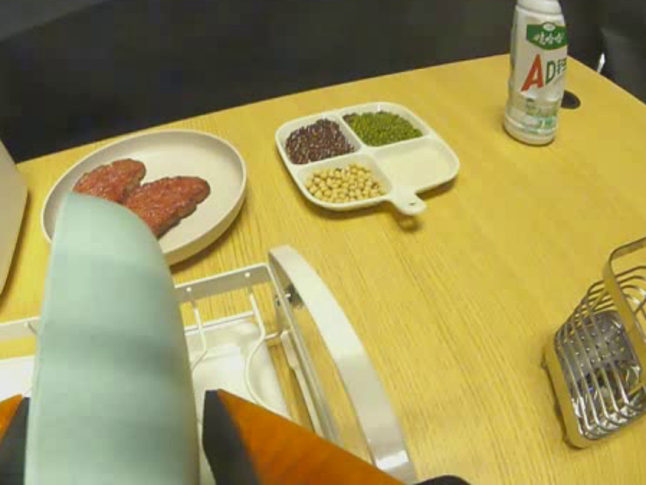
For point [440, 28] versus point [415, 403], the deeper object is point [440, 28].
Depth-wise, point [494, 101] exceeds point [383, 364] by 26.7 centimeters.
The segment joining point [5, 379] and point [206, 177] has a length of 28.3 centimeters.
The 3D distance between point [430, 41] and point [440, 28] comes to 3.3 centimeters.
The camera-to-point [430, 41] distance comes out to 70.5 centimeters.
